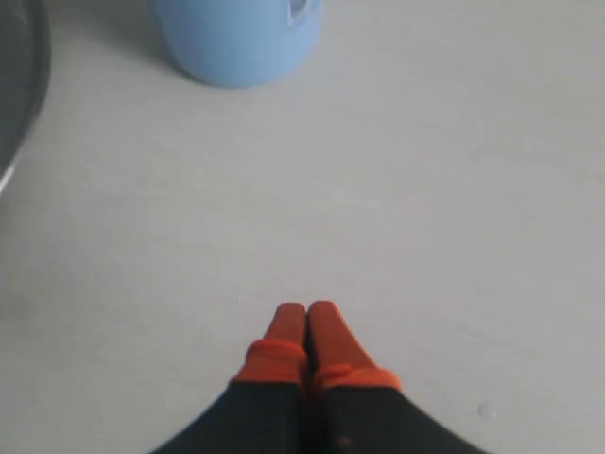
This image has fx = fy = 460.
Going 20 centimeters along the direction the fingers point: short of the blue bottle at (230, 43) still? (Y/N)
N
In the wrist camera, up or down from the end effector centerline, how far is the blue bottle at (230, 43)?
up 7 centimeters
The blue bottle at (230, 43) sideways from the fingers: how far?
left 3 centimeters
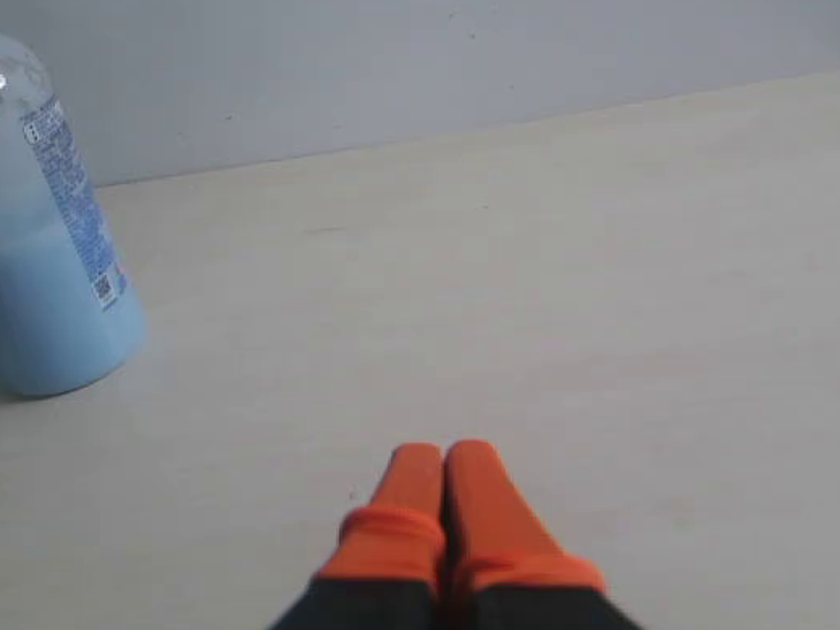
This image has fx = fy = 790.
Going 38 centimeters along the direction the fingers point: short of the bottle at (13, 233) still? (Y/N)
N
The bottle at (13, 233) sideways from the fingers: how far?
left 21 centimeters
